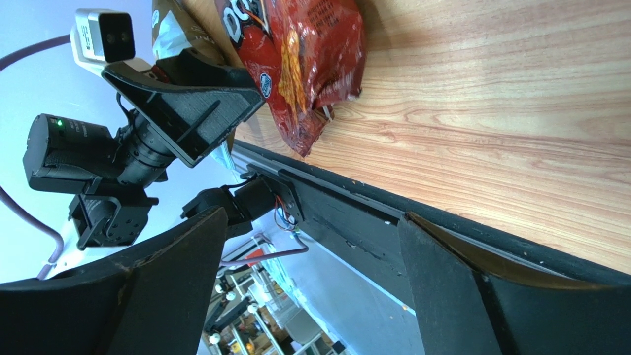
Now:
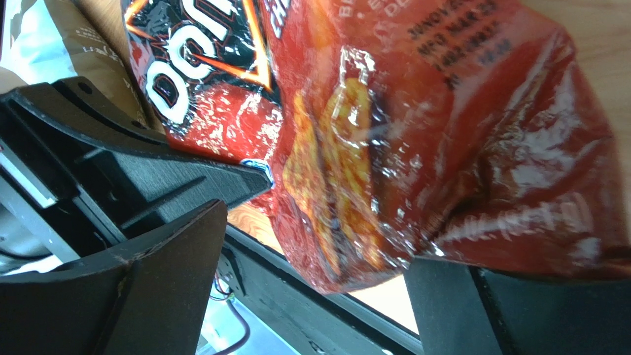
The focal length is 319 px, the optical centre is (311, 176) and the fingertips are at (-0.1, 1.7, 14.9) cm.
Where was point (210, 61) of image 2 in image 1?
[248, 12]
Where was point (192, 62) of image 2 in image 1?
[241, 11]
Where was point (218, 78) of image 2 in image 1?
[251, 22]
